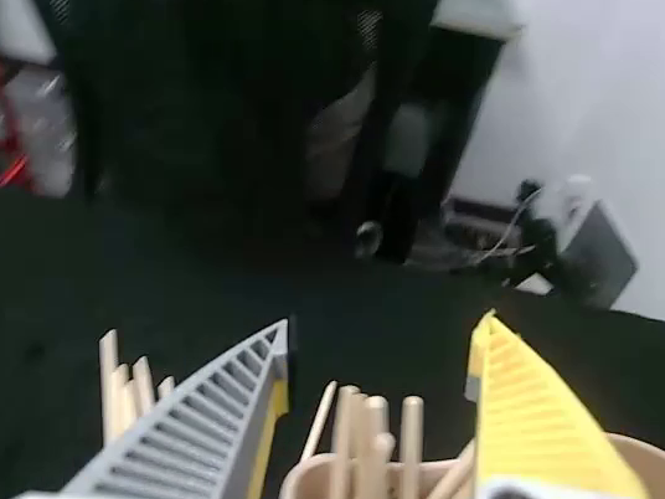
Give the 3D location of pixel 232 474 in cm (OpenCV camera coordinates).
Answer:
(-1.5, 3.4, 8.6)

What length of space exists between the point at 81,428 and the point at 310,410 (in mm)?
149

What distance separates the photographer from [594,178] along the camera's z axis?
1.414 meters

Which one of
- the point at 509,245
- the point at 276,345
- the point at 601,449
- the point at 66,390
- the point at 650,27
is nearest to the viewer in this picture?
the point at 601,449

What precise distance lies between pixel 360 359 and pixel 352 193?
34.6 cm

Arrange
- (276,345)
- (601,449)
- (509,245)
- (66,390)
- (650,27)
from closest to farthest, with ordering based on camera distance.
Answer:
(601,449)
(276,345)
(66,390)
(650,27)
(509,245)

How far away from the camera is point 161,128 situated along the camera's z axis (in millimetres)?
617

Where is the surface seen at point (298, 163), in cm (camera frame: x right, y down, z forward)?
(-4.0, -10.1, 65.8)

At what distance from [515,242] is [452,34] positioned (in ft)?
2.249

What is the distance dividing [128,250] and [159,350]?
11.5 cm

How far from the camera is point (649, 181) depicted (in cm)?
122.0

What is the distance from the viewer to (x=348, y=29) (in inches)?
21.13

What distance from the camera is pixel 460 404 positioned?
1.414 feet

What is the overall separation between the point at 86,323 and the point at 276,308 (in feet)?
0.475

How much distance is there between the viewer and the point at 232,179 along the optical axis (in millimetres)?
654

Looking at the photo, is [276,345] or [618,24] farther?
[618,24]

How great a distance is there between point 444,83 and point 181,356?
122.7cm

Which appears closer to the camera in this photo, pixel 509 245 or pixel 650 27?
pixel 650 27

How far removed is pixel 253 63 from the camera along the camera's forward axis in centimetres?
54.5

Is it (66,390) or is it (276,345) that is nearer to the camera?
(276,345)

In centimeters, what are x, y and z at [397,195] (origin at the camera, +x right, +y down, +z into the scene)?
(10.6, -8.8, 91.9)

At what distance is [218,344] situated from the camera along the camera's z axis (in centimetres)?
43.0

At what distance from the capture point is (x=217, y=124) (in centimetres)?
60.1
